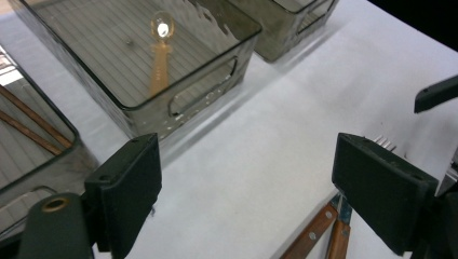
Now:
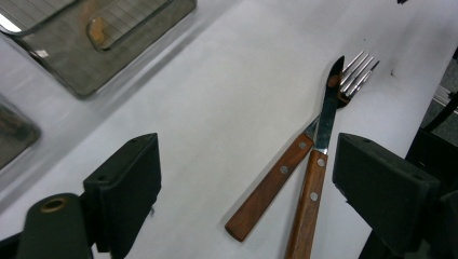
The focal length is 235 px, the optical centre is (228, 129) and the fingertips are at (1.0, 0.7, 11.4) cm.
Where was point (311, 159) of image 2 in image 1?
[335, 228]
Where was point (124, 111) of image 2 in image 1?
[177, 165]
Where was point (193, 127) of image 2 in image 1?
[235, 187]
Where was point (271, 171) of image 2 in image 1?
[301, 235]
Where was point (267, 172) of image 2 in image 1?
[296, 236]
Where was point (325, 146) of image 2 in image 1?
[348, 219]
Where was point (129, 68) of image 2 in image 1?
[184, 127]
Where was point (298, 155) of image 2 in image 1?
[325, 224]
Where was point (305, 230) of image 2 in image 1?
out of view
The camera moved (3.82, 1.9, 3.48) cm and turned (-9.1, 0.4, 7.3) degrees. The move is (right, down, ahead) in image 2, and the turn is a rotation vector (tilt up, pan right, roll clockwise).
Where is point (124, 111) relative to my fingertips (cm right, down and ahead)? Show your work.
In image 1: (177, 165)
Lens distortion: small
Corrected for the turn = (177, 165) rotated by (9.1, -0.4, -7.3) degrees = (179, 134)
Parallax in x = 179 - 124 = 55 px
Pixels from centre = 179 - 228 = -49 px
Depth = (focal length * move right - pixels from centre * move ahead) / parallax = (235 * 3.82 - (-49) * 3.48) / 55 = (897.7 - (-170.52)) / 55 = 1068.22 / 55 = 19.4 cm
Right of the camera = (x - centre x) * depth / focal length = (124 - 228) * 19.4 / 235 = -8.6 cm
Down from the camera = (y - centre y) * depth / focal length = (111 - 129) * 19.4 / 235 = -1.5 cm
Offset = (right, down, depth) - fingertips = (-8.6, -1.5, 19.4) - (1.0, 0.7, 11.4) = (-9.6, -2.2, 8.0) cm
Between the fingers? no
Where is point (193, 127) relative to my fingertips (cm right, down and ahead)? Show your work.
In image 1: (235, 187)
Lens distortion: small
Corrected for the turn = (235, 187) rotated by (9.1, -0.4, -7.3) degrees = (238, 147)
Parallax in x = 238 - 193 = 45 px
Pixels from centre = 238 - 228 = 10 px
Depth = (focal length * move right - pixels from centre * move ahead) / parallax = (235 * 3.82 - 10 * 3.48) / 45 = (897.7 - 34.8) / 45 = 862.9 / 45 = 19.2 cm
Right of the camera = (x - centre x) * depth / focal length = (193 - 228) * 19.2 / 235 = -2.9 cm
Down from the camera = (y - centre y) * depth / focal length = (127 - 129) * 19.2 / 235 = -0.2 cm
Offset = (right, down, depth) - fingertips = (-2.9, -0.2, 19.2) - (1.0, 0.7, 11.4) = (-3.9, -0.9, 7.8) cm
Between the fingers? no
